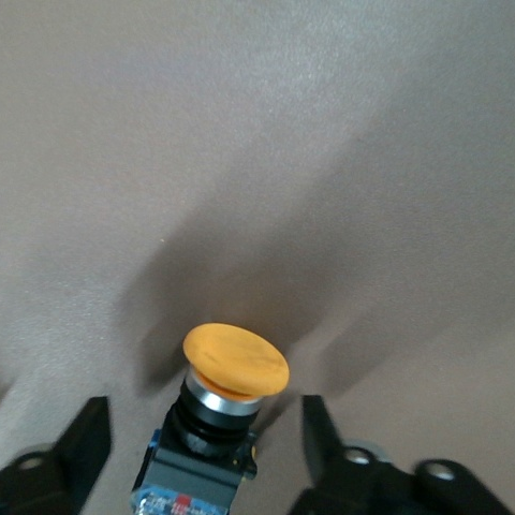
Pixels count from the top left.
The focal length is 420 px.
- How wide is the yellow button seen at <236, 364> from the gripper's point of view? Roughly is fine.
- 0.04 meters
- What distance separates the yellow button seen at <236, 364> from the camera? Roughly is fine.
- 0.14 meters
